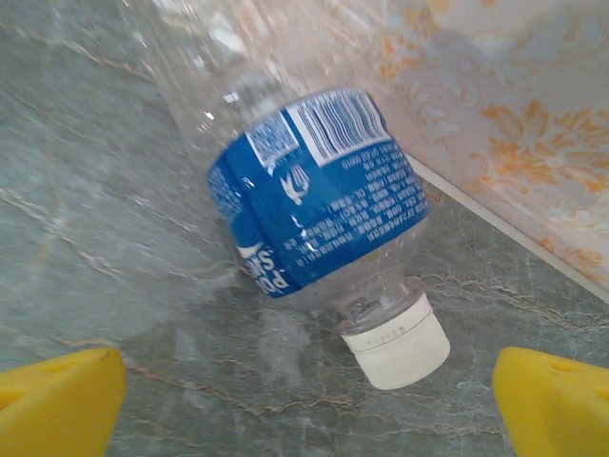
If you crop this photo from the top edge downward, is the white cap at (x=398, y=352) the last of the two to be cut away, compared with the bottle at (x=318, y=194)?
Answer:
yes
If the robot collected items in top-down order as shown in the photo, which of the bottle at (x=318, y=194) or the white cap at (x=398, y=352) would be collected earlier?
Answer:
the bottle
